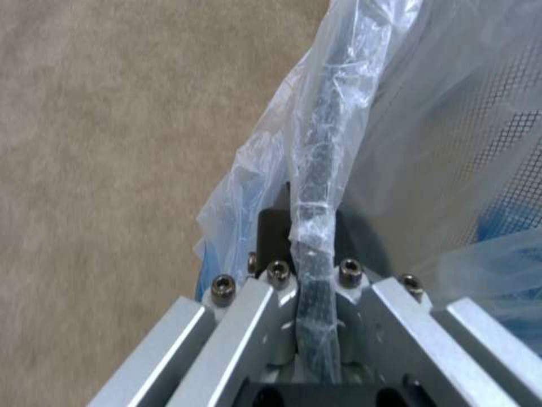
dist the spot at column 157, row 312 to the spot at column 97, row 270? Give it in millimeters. Approx. 106 mm
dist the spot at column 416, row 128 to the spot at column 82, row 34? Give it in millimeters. Approx. 651 mm
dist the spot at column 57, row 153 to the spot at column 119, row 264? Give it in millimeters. Approx. 196 mm
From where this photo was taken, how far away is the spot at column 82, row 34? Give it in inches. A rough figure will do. Approx. 22 in
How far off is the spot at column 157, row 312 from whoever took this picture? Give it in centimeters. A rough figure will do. Approx. 41 cm
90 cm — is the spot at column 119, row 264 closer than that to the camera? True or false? True
